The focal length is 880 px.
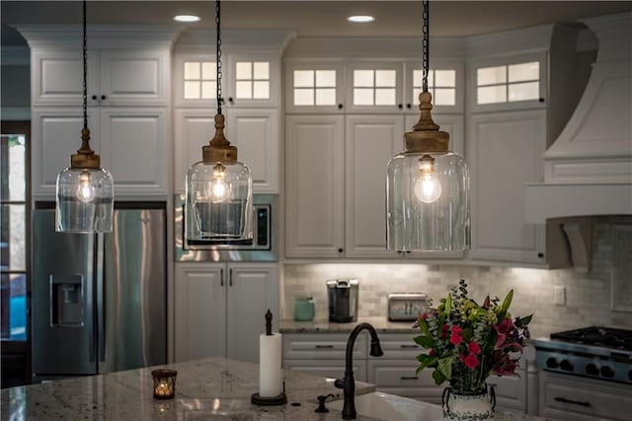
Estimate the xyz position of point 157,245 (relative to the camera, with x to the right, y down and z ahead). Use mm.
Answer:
(-975, 219, 5422)

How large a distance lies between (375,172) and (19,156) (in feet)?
8.38

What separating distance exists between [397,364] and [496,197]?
1221 millimetres

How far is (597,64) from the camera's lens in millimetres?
5125

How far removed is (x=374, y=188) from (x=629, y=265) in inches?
64.5

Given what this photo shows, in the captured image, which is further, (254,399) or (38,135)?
(38,135)

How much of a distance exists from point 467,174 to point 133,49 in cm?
365

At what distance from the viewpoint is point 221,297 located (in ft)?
18.2

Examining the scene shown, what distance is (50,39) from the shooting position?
17.8ft

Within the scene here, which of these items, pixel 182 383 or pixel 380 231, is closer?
pixel 182 383

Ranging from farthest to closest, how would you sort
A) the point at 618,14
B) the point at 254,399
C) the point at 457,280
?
the point at 457,280, the point at 618,14, the point at 254,399

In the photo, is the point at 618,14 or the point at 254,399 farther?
the point at 618,14

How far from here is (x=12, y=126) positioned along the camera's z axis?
623 cm

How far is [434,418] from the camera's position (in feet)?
11.3

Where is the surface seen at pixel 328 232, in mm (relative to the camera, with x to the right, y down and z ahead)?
(81, 142, 5781)

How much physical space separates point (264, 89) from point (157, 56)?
689 mm

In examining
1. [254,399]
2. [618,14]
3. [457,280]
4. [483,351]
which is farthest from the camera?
[457,280]

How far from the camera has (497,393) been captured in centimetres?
536

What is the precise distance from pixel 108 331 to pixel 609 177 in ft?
10.1

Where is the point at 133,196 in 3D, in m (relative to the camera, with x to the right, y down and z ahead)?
(-1.13, -0.09, 5.45)

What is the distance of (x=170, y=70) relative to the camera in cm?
545

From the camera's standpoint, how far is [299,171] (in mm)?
5789

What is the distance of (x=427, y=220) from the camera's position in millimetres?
2172
